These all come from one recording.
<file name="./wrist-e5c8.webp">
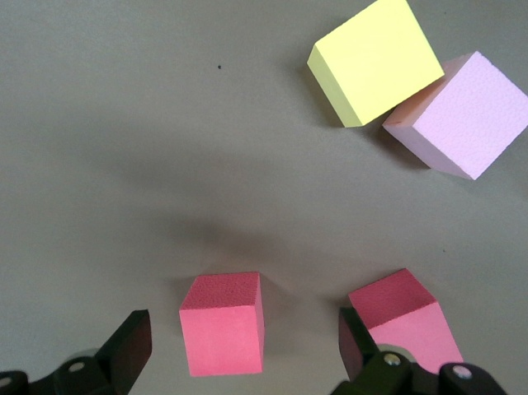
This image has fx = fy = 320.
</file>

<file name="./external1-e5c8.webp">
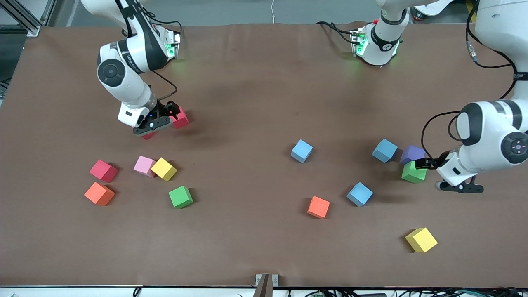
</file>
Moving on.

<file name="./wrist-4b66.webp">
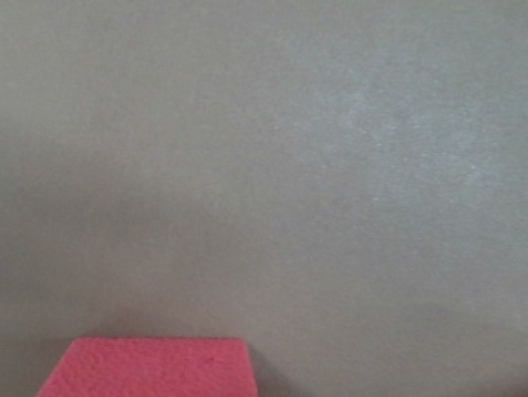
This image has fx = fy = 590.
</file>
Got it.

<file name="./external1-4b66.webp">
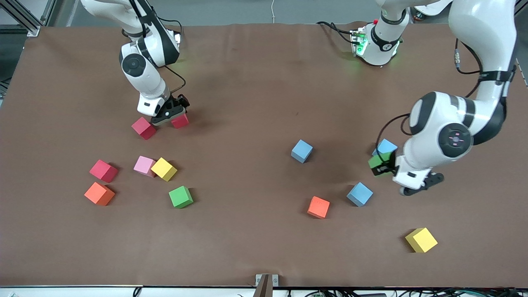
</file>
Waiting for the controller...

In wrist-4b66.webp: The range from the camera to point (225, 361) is 7 inches.
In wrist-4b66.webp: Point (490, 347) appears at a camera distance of 8 inches.
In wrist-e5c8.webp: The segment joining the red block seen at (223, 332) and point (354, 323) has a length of 6 inches.
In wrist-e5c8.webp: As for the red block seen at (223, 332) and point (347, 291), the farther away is point (347, 291).
